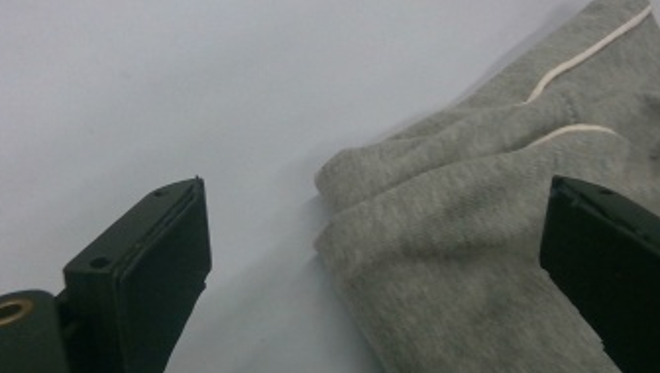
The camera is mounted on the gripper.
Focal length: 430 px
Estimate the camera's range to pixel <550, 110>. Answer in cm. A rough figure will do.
It's roughly 15 centimetres from the lens.
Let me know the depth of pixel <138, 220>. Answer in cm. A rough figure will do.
It's roughly 8 centimetres from the lens.
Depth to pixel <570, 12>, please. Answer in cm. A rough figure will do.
Somewhere near 21 centimetres.
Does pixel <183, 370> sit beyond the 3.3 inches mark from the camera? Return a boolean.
True
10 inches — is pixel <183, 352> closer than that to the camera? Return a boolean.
True
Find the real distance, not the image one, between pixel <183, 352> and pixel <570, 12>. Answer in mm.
It comes to 226 millimetres.
